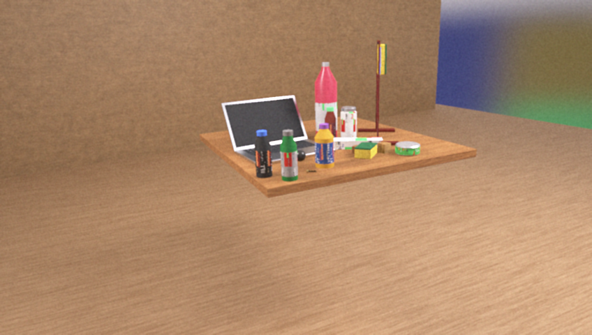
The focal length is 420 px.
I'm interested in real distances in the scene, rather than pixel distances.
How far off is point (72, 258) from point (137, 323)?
0.85 m

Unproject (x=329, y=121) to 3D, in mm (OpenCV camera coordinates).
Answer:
(132, -180, 1641)

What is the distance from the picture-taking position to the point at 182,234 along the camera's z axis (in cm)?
266.4

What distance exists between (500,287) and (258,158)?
4.620 feet

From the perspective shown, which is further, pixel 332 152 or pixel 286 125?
pixel 286 125

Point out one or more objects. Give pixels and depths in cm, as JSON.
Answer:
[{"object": "jar", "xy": [348, 122], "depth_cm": 162.7}, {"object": "box", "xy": [353, 141], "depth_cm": 157.0}, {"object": "bottle", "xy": [324, 147], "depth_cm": 134.0}, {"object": "block", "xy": [384, 147], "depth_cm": 149.7}]

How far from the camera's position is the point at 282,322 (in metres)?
1.79

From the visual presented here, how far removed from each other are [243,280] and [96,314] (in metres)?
0.68

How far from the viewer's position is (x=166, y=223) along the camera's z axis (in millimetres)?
2829

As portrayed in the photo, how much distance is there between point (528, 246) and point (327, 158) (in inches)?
63.41

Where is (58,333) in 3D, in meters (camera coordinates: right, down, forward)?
(-1.000, 0.699, 1.781)

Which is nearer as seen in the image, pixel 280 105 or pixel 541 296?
pixel 280 105

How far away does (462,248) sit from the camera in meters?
2.34

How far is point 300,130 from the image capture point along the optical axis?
172.5cm

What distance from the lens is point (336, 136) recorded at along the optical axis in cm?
167.4

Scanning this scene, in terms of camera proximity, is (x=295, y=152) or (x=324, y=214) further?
(x=324, y=214)

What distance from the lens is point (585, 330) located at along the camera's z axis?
5.485 feet

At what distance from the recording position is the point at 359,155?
57.23 inches
